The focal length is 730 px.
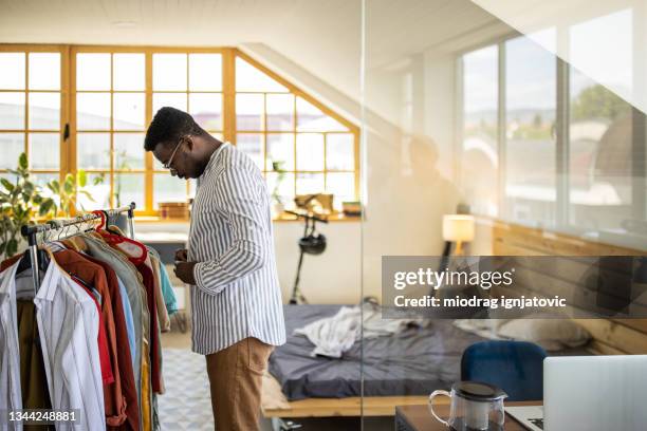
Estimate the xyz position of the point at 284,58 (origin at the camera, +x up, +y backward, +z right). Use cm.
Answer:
(146, -674, -36)

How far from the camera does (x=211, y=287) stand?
229 cm

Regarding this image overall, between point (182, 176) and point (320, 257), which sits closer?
point (182, 176)

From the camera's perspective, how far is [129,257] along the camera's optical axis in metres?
2.38

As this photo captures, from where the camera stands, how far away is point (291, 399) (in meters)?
3.47

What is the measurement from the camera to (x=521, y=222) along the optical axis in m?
2.50

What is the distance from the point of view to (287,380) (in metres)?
3.50

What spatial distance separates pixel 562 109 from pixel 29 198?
4.70 m

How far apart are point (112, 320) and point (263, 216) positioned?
0.58m

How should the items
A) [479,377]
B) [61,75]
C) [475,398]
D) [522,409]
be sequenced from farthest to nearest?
[61,75] → [479,377] → [522,409] → [475,398]

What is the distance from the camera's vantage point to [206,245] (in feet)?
7.82

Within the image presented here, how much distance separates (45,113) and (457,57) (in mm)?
5079

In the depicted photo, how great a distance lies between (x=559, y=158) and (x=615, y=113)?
233 mm

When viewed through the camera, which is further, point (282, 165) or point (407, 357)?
point (282, 165)

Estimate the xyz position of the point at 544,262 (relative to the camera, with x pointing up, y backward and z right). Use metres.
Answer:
(-0.16, -2.48, 0.76)

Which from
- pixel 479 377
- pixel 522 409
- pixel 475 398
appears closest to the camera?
pixel 475 398

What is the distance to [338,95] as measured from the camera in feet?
21.6

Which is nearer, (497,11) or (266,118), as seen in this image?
(497,11)

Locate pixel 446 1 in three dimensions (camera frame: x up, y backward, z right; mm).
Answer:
(730, -2477, 420)

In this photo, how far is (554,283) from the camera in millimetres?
2486

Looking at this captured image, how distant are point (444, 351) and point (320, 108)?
4739mm

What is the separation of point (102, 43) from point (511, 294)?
17.1 feet

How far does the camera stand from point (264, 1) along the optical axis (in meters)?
5.11
